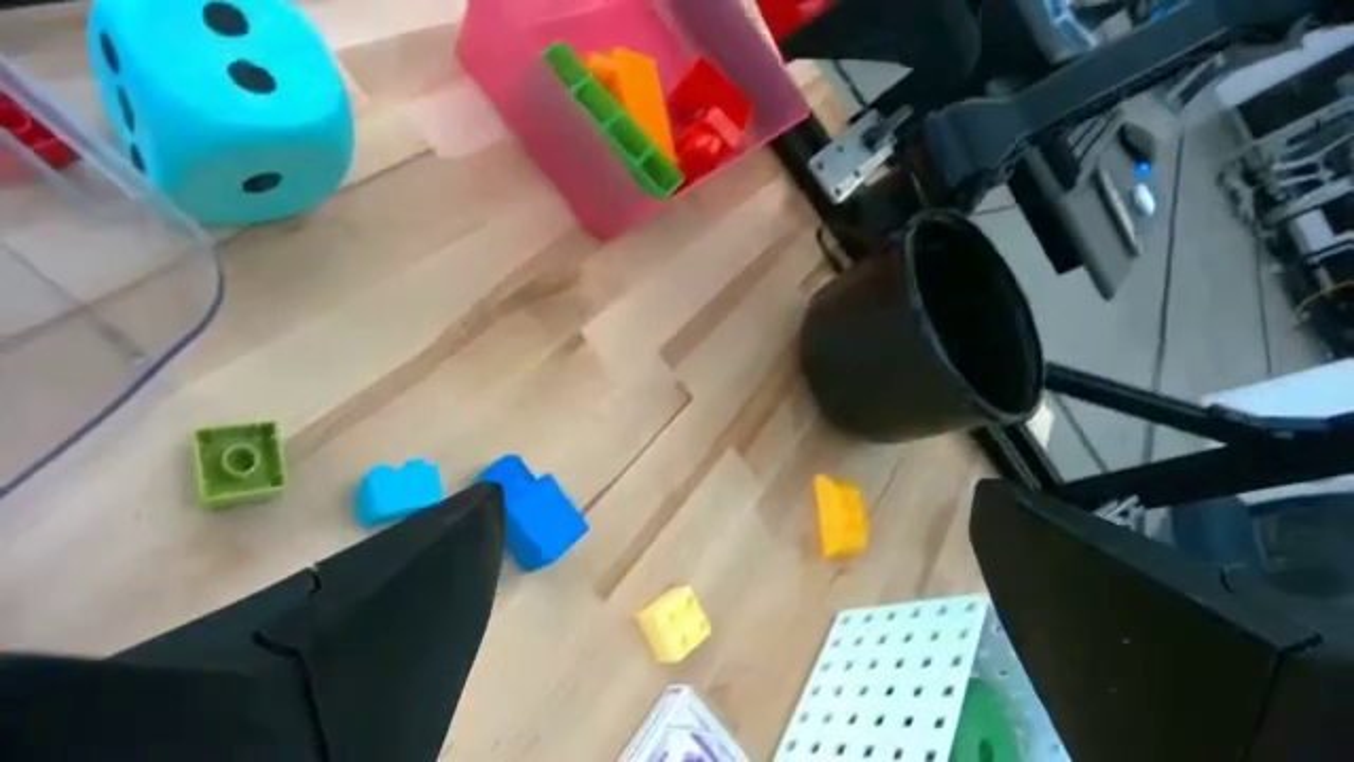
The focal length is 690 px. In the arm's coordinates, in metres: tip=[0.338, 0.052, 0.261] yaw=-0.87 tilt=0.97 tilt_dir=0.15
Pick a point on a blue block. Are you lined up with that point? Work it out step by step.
Blue block: at (396, 490)
Going straight down, the gripper lands at: (343, 631)
Gap right in the image ≈ 0.005 m
Gap up in the image ≈ 0.060 m
Image right, in the arm's axes = (cos(yaw), sin(yaw)) = (cos(-0.87), sin(-0.87)) = (0.645, -0.764)
Image up, in the arm's axes = (-sin(yaw), cos(yaw)) = (0.764, 0.645)
Move = gap right × image right + gap up × image up = 0.005 × (0.645, -0.764) + 0.060 × (0.764, 0.645) = (0.049, 0.035) m
Goal = tip + move = (0.338, 0.052) + (0.049, 0.035) = (0.387, 0.087) m
Length of the move = √(0.049² + 0.035²) = 0.060 m
Lined up (within 0.02 m)? 0.060 ≥ 0.02, so no
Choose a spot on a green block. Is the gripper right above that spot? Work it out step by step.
Green block: at (238, 451)
Going straight down, the gripper lands at: (343, 631)
Gap right in the image ≈ -0.060 m
Gap up in the image ≈ 0.069 m
Image right, in the arm's axes = (cos(yaw), sin(yaw)) = (cos(-0.87), sin(-0.87)) = (0.645, -0.764)
Image up, in the arm's axes = (-sin(yaw), cos(yaw)) = (0.764, 0.645)
Move = gap right × image right + gap up × image up = -0.060 × (0.645, -0.764) + 0.069 × (0.764, 0.645) = (0.014, 0.090) m
Goal = tip + move = (0.338, 0.052) + (0.014, 0.090) = (0.352, 0.142) m
Length of the move = √(0.014² + 0.090²) = 0.091 m
Lined up (within 0.02 m)? 0.091 ≥ 0.02, so no
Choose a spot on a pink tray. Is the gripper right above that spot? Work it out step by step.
Pink tray: at (510, 62)
Going straight down, the gripper lands at: (343, 631)
Gap right in the image ≈ 0.026 m
Gap up in the image ≈ 0.341 m
Image right, in the arm's axes = (cos(yaw), sin(yaw)) = (cos(-0.87), sin(-0.87)) = (0.645, -0.764)
Image up, in the arm's axes = (-sin(yaw), cos(yaw)) = (0.764, 0.645)
Move = gap right × image right + gap up × image up = 0.026 × (0.645, -0.764) + 0.341 × (0.764, 0.645) = (0.277, 0.200) m
Goal = tip + move = (0.338, 0.052) + (0.277, 0.200) = (0.615, 0.252) m
Length of the move = √(0.277² + 0.200²) = 0.342 m
Lined up (within 0.02 m)? 0.342 ≥ 0.02, so no
